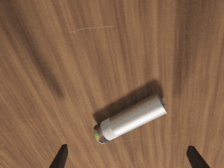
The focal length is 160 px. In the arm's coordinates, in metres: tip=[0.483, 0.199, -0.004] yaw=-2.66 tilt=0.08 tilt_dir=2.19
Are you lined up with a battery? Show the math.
Battery: at (130, 118)
Going straight down, the gripper lands at: (125, 132)
Gap right in the image ≈ 0.004 m
Gap up in the image ≈ 0.014 m
Image right, in the arm's axes = (cos(yaw), sin(yaw)) = (cos(-2.66), sin(-2.66)) = (-0.886, -0.463)
Image up, in the arm's axes = (-sin(yaw), cos(yaw)) = (0.463, -0.886)
Move = gap right × image right + gap up × image up = 0.004 × (-0.886, -0.463) + 0.014 × (0.463, -0.886) = (0.003, -0.014) m
New position = tip + move = (0.483, 0.199) + (0.003, -0.014) = (0.486, 0.185) m
Distance to move = √(0.003² + (-0.014)²) = 0.014 m
Lined up (within 0.02 m)? 0.014 < 0.02, so yes
